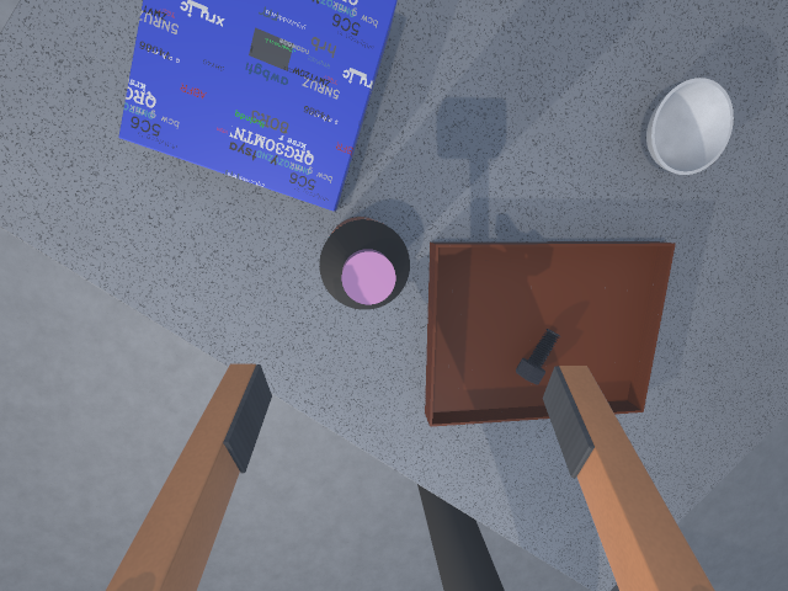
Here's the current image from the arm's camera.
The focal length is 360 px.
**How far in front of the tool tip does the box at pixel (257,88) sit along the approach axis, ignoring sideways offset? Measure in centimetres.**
21.9 centimetres.

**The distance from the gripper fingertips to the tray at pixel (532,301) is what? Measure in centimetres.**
29.8 centimetres.

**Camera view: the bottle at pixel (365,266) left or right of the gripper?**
Left.

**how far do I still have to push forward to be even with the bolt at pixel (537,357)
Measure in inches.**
7.3 inches.

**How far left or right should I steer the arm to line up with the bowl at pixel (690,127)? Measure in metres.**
Right 0.275 metres.

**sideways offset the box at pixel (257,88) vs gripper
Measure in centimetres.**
Left 10.5 centimetres.

